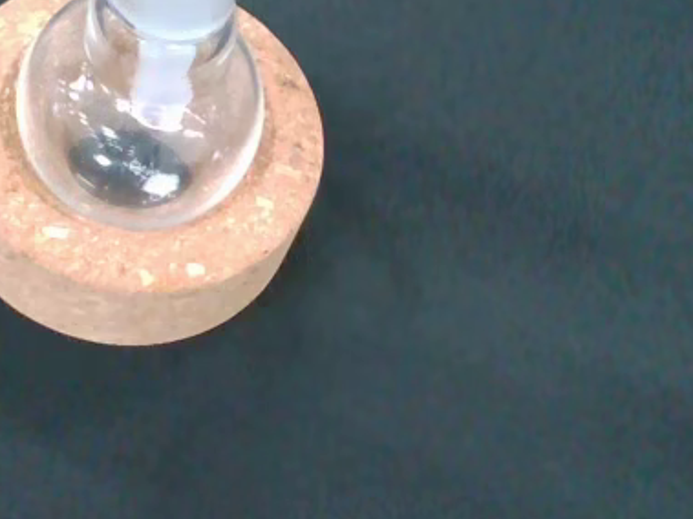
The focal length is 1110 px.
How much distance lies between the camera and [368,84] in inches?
11.26

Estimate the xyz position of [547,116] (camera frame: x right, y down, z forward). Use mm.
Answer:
(52, -38, 298)

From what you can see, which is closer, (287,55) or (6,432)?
(6,432)

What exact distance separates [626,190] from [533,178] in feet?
0.083

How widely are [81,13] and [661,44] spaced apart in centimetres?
17.7

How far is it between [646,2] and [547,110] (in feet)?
0.180

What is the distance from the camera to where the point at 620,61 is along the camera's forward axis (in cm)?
31.4

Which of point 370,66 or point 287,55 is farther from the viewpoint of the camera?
point 370,66

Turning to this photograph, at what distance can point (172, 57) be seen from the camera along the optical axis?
198mm

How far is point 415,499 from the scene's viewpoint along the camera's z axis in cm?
24.0

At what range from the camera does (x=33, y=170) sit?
0.214m

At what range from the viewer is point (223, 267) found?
0.718 feet

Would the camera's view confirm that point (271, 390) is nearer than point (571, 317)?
Yes

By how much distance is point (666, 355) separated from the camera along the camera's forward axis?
274 millimetres

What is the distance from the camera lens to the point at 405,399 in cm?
25.0

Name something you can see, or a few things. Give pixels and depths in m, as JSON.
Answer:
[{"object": "round-bottom flask", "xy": [139, 116], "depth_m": 0.208}]

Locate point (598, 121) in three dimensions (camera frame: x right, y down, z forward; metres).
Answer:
(0.066, -0.037, 0.302)

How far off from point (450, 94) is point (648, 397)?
0.294 ft
